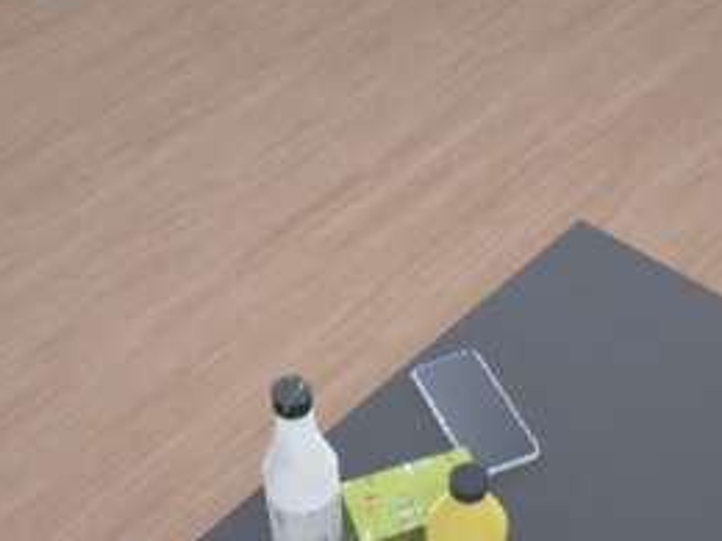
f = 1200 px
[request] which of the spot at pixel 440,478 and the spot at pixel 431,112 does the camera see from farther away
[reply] spot at pixel 431,112
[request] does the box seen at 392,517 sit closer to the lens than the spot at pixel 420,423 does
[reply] yes
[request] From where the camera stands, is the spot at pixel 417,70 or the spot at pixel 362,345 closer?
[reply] spot at pixel 362,345
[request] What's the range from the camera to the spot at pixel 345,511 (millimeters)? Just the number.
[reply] 1016
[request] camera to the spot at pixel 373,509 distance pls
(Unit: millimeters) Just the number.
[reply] 1000
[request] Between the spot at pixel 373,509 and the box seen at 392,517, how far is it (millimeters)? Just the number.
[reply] 19
